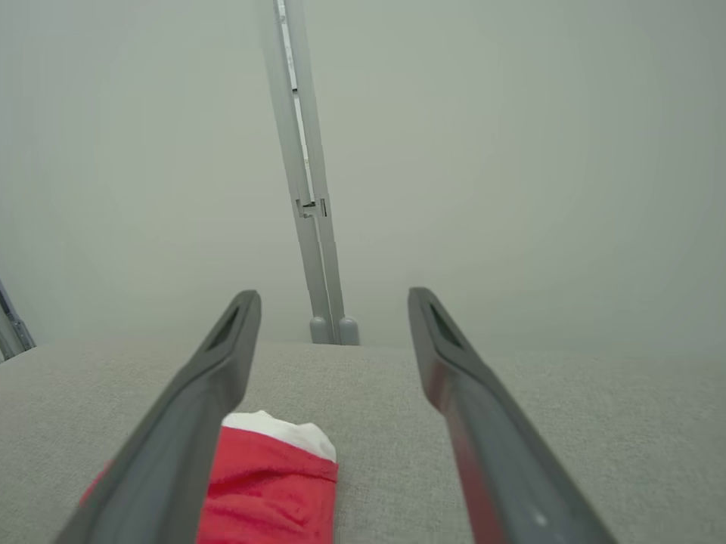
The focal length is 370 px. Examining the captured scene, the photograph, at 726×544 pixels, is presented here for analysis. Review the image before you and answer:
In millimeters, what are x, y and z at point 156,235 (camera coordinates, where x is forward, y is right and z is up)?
(827, -482, 86)

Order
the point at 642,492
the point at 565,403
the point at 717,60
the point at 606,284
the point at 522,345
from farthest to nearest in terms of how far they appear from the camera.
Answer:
the point at 522,345, the point at 606,284, the point at 717,60, the point at 565,403, the point at 642,492

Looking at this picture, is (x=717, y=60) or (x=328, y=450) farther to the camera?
(x=717, y=60)

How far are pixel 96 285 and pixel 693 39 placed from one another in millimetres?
1283

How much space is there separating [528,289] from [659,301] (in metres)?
0.204

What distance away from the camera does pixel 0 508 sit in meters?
0.281

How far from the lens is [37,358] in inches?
21.19

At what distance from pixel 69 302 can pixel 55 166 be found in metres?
0.400

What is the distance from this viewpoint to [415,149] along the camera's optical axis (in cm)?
64.9

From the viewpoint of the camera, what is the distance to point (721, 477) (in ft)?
0.927

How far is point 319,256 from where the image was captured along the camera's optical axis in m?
0.769

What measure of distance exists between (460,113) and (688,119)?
0.313 meters

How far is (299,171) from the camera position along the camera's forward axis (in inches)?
27.77

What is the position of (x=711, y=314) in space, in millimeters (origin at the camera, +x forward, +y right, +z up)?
(660, 573, -70)

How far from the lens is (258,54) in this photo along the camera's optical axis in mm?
634

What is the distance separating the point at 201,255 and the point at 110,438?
0.533 m

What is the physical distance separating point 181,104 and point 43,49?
35.3 cm

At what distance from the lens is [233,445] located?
25.0 cm

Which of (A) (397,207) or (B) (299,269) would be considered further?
(B) (299,269)

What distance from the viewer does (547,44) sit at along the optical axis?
55.9 cm

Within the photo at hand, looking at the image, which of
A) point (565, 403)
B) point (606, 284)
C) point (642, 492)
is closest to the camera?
point (642, 492)

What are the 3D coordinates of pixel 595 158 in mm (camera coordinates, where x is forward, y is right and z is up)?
(604, 354, 174)

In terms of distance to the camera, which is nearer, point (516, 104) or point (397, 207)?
point (516, 104)
